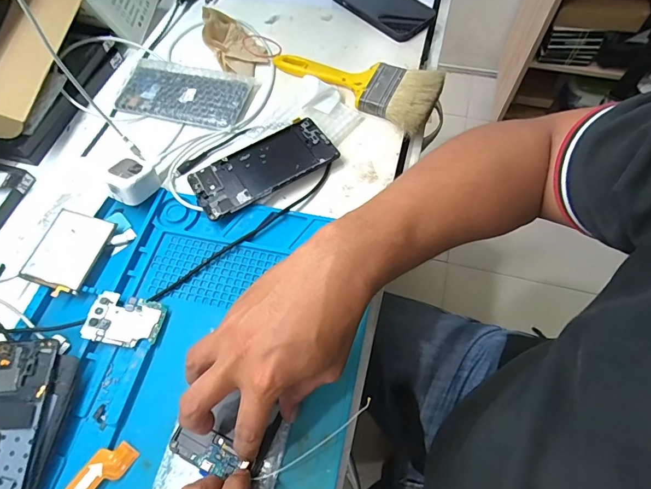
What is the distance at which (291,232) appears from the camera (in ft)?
1.341

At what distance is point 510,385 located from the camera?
1.055ft

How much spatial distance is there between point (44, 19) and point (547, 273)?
1205 mm

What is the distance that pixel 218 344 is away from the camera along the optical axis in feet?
0.891

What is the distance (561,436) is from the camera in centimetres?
25.5

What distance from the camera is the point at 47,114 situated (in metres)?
0.462

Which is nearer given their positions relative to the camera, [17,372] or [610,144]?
[610,144]

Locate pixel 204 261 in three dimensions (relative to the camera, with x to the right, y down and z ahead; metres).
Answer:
(-0.124, 0.017, 0.398)

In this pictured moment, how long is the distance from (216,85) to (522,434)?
0.486m

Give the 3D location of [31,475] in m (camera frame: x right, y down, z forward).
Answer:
(-0.228, 0.178, 0.302)

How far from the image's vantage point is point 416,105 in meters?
0.454

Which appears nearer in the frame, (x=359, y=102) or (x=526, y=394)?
(x=526, y=394)

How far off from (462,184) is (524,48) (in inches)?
43.36

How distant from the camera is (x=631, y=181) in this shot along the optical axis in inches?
9.98

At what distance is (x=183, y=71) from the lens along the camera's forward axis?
518mm

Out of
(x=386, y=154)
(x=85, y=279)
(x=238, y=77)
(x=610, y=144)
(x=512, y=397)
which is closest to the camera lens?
(x=610, y=144)

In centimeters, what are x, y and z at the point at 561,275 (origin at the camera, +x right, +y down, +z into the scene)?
(65.5, 8.5, 109.6)

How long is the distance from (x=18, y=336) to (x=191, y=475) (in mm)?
207

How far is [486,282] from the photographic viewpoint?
1169mm

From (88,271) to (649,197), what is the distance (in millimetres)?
465

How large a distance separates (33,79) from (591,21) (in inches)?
43.10

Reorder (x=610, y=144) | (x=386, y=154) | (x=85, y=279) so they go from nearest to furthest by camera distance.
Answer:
1. (x=610, y=144)
2. (x=85, y=279)
3. (x=386, y=154)

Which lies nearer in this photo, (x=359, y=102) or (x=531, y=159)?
(x=531, y=159)
